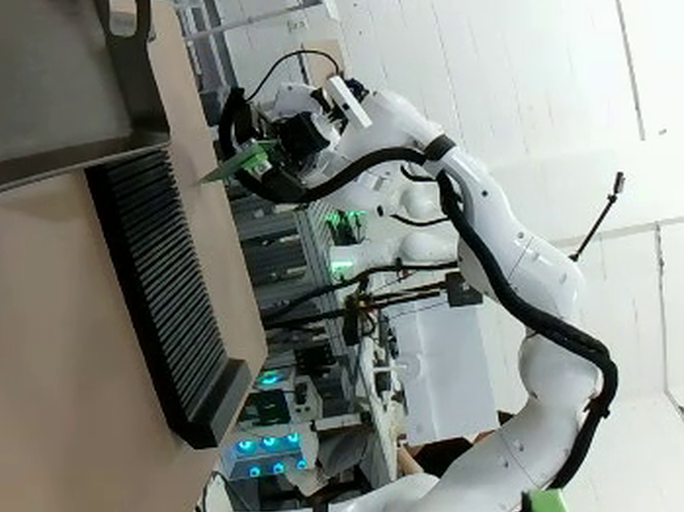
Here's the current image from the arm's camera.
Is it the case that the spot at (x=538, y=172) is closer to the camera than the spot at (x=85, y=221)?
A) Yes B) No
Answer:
B
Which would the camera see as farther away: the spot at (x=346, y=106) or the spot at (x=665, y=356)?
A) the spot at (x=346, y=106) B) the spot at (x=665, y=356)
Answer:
B
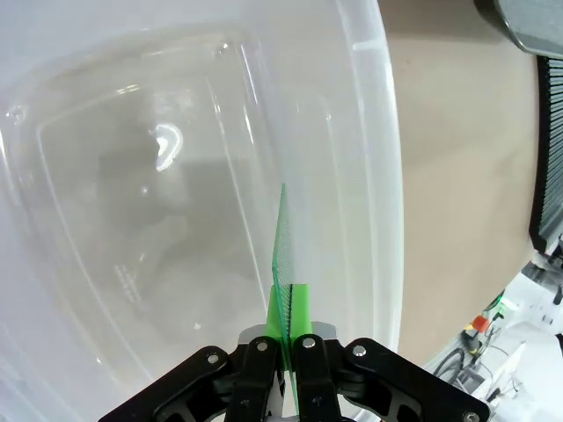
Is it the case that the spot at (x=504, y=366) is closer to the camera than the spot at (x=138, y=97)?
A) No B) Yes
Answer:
A
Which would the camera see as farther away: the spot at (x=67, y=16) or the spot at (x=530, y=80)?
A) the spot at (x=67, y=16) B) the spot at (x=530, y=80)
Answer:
B
